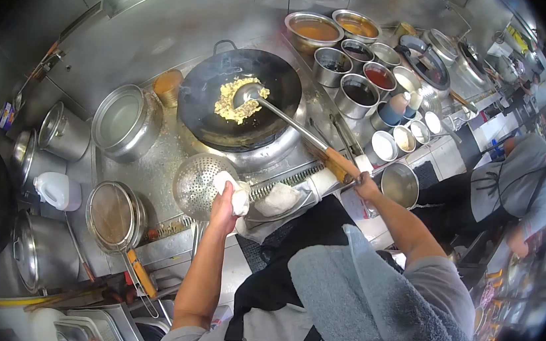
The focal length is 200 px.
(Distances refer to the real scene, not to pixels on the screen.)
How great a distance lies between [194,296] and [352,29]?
4.751 ft

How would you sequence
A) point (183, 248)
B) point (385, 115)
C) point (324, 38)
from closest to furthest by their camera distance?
1. point (183, 248)
2. point (385, 115)
3. point (324, 38)

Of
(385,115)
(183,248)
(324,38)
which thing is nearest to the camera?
(183,248)

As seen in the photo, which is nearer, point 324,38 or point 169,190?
point 169,190

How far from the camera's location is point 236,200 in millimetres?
483

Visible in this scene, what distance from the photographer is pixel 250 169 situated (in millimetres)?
770

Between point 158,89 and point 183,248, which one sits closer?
point 183,248

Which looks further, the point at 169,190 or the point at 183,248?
the point at 169,190

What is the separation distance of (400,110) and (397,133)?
0.103 metres

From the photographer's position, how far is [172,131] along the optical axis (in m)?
0.839

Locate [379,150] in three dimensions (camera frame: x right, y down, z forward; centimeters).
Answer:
(40.1, -7.7, 69.1)

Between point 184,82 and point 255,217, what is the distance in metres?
0.556

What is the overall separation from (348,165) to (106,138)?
1019 millimetres

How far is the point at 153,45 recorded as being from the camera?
833mm

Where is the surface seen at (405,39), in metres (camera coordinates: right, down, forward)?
(0.940, -0.932, 0.978)

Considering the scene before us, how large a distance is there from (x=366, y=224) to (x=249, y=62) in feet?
4.513

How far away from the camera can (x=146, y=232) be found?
0.726 metres

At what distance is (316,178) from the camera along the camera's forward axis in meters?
0.731

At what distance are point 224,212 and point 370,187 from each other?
426mm

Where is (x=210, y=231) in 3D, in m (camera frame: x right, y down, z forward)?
(-0.141, 0.137, 0.428)

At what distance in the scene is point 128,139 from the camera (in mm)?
709

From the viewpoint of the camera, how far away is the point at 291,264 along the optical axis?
1.101ft

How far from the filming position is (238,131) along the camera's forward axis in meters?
0.726
